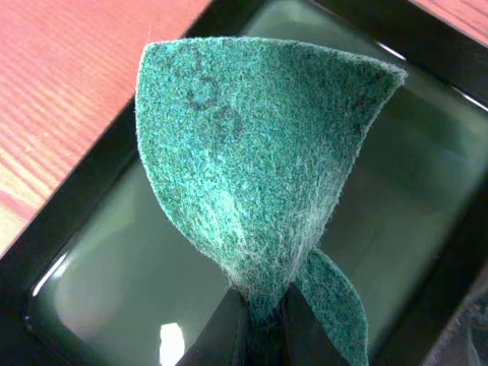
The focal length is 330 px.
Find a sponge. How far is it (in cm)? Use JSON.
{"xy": [257, 107], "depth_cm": 7.9}
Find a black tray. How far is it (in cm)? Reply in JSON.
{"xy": [4, 339], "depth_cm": 16.4}
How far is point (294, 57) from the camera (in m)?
0.082
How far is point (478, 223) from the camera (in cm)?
17.5
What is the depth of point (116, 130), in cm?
18.5
